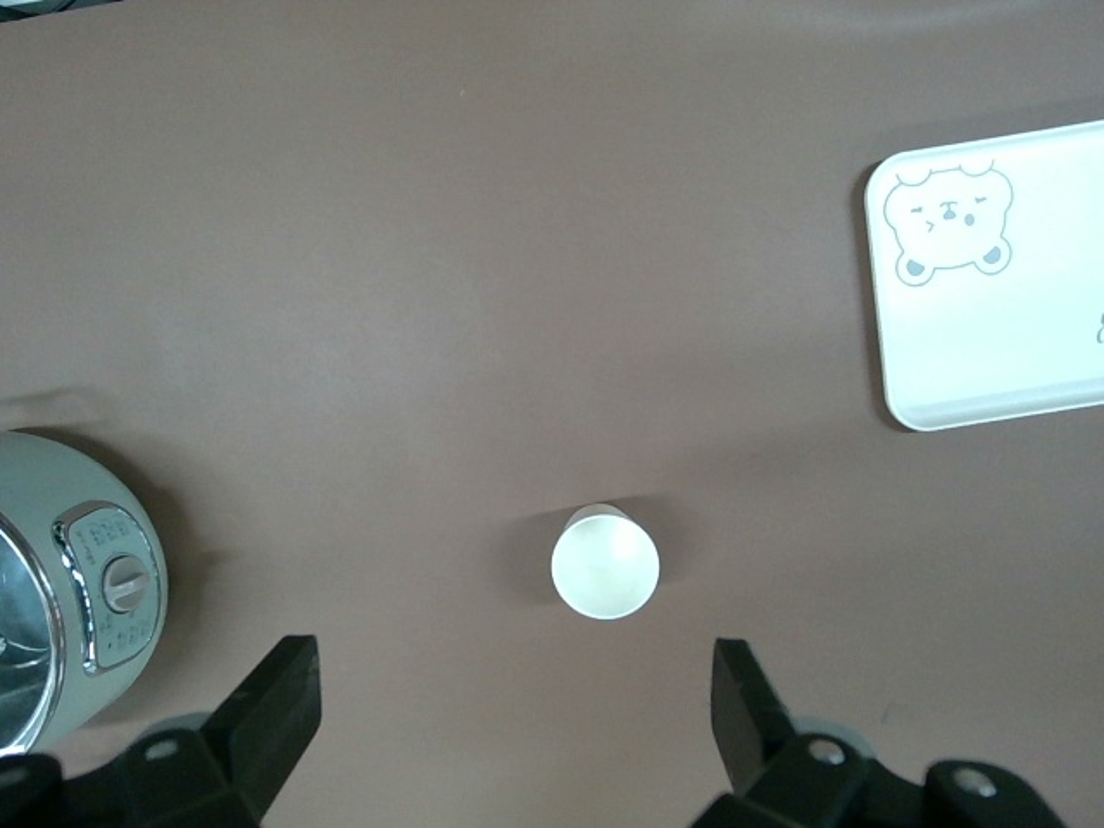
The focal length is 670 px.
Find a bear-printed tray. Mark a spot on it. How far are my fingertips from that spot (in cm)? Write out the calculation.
Where the fingertips would meet: at (515, 674), depth ≈ 16.4 cm
Bear-printed tray: at (984, 370), depth ≈ 54.1 cm
Forward = object depth − fingertip depth = 54.1 − 16.4 = 37.7 cm
Right of the fingertips ≈ 35.8 cm
Down from the fingertips ≈ -10.4 cm
Total distance = √(forward² + right² + down²) = √(37.7² + 35.8² + (-10.4)²) = 53.0 cm
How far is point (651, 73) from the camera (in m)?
0.52
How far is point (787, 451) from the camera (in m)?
0.55
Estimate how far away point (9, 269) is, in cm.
53.9
